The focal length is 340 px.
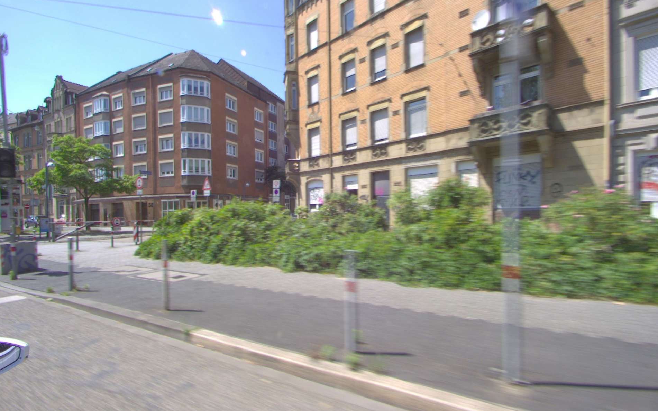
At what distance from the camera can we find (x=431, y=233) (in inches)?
281

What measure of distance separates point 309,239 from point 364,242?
1.37 metres

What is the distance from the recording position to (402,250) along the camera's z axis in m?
7.47

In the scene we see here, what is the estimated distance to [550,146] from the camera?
12.3 metres

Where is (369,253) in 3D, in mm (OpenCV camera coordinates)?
(903, 1018, 7429)

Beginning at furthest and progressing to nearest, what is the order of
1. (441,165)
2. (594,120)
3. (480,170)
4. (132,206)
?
1. (132,206)
2. (441,165)
3. (480,170)
4. (594,120)

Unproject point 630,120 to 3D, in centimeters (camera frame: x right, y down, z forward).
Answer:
(986, -267, 1116)

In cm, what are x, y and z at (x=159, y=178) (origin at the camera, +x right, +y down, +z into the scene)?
(-1885, -285, 3791)

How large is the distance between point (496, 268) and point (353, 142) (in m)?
15.4

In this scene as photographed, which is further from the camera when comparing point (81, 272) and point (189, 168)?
point (189, 168)

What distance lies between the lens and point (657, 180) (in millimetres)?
10790

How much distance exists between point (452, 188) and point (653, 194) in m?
7.41

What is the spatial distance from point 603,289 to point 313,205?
742 inches

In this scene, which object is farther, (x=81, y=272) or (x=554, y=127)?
(x=554, y=127)

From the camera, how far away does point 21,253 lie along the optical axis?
9.02 m

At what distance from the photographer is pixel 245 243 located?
980cm

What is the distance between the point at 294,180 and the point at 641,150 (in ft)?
59.5

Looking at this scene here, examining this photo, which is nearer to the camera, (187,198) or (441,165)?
(441,165)

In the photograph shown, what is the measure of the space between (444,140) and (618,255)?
34.6 feet

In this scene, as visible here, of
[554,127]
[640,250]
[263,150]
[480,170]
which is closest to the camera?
[640,250]

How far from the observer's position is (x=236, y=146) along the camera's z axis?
42339 mm

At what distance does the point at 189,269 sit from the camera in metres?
8.58

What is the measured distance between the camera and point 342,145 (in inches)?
828
